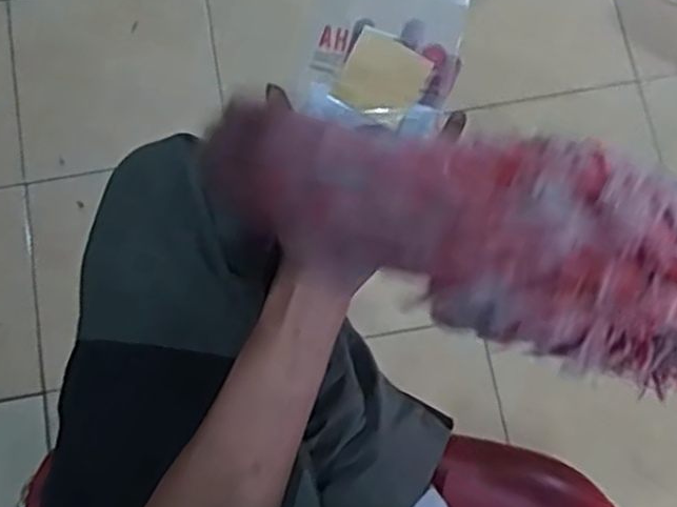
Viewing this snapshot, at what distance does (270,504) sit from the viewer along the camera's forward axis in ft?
1.634

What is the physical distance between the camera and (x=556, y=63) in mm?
1154

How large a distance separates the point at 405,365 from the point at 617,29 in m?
0.581

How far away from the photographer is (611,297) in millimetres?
414

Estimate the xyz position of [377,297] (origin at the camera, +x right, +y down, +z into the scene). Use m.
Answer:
(0.052, 0.059, 1.084)

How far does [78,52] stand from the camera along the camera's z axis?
3.716 feet

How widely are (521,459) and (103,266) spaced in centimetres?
37.6

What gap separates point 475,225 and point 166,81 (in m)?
0.818

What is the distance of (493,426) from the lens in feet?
3.359

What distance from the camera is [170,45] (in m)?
1.151

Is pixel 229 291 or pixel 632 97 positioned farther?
pixel 632 97

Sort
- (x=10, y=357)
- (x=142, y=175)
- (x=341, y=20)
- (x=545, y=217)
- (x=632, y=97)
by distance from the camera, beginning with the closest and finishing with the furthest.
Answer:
(x=545, y=217), (x=341, y=20), (x=142, y=175), (x=10, y=357), (x=632, y=97)

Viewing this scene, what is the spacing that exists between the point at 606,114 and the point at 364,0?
2.388 feet

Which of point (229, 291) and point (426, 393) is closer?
point (229, 291)

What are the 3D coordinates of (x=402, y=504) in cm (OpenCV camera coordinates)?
(4.6, 18.1, 57.7)

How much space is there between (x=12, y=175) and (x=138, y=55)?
255mm

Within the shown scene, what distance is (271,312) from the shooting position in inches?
20.43

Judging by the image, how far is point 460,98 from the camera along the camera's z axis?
1.124 meters

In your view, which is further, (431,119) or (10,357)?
(10,357)

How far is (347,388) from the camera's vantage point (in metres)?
0.572

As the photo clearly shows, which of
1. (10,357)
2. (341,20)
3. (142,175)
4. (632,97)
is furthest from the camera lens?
(632,97)

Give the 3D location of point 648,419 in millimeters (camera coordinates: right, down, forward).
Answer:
(404, 217, 1069)

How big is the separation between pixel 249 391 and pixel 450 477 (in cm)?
22.3
